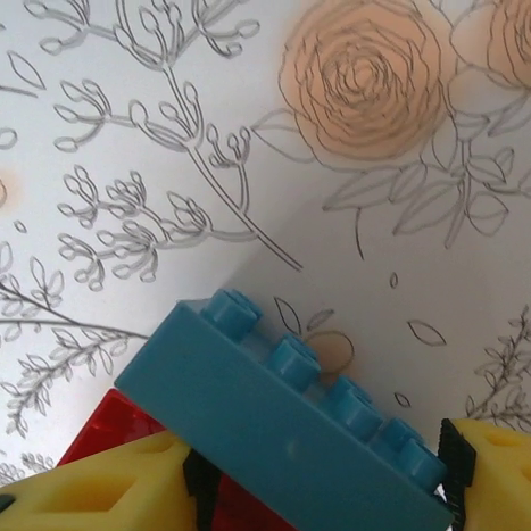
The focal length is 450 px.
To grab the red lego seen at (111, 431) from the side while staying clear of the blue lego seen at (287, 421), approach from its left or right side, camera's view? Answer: left
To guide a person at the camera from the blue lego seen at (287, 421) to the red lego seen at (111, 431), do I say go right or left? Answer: left
